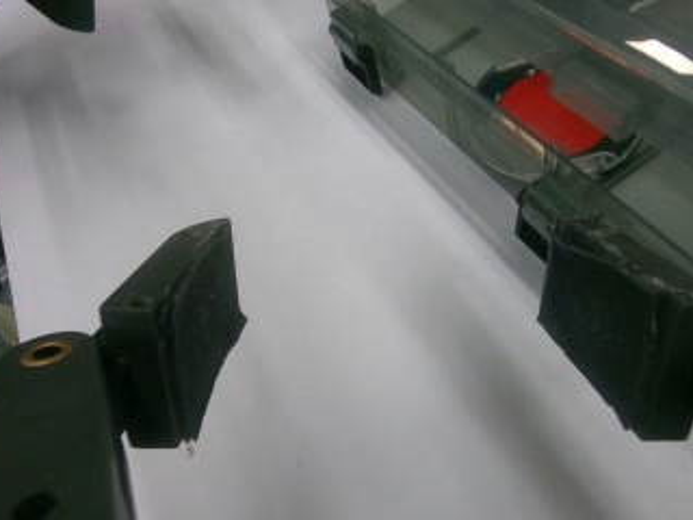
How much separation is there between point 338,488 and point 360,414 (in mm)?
22

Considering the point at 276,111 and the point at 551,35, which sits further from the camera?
the point at 276,111

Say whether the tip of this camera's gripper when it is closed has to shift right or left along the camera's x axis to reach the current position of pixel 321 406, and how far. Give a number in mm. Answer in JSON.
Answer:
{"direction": "left", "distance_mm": 19}

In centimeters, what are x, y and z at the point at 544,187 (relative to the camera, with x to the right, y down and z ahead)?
(5.4, -2.0, 12.7)

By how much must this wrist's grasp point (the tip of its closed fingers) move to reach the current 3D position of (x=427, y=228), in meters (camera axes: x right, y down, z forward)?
(0.018, -0.018, 0.057)

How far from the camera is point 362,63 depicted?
0.191 meters

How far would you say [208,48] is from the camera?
0.267 m

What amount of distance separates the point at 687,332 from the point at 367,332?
0.331 ft

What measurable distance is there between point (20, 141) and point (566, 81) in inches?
11.61

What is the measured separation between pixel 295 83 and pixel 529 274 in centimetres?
14.7

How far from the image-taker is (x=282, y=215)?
0.632ft

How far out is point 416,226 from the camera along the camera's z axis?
0.171 m

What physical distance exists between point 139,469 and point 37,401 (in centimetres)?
11.7

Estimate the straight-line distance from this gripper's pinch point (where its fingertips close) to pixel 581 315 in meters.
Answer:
0.041

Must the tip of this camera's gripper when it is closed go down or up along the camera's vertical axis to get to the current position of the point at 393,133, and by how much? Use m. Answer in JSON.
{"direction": "up", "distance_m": 0.059}

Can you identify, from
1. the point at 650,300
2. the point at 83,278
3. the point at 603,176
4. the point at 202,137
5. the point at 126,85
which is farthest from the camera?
the point at 126,85

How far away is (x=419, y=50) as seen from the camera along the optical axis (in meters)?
0.156

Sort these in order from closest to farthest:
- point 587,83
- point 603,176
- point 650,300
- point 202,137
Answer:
point 650,300 → point 603,176 → point 587,83 → point 202,137

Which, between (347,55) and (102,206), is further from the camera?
(102,206)

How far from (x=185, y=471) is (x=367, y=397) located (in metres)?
0.065

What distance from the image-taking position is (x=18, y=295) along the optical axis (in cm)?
21.9

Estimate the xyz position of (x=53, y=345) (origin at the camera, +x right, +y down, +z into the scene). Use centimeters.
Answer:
(-4.4, 1.3, 7.1)

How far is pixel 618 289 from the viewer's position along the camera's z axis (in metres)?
0.077

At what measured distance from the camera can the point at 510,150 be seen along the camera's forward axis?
0.466 feet

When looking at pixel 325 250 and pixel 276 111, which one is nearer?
pixel 325 250

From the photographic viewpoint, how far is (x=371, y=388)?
14.9cm

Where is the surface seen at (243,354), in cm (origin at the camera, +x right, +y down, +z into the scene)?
(-3.6, 3.4, 16.8)
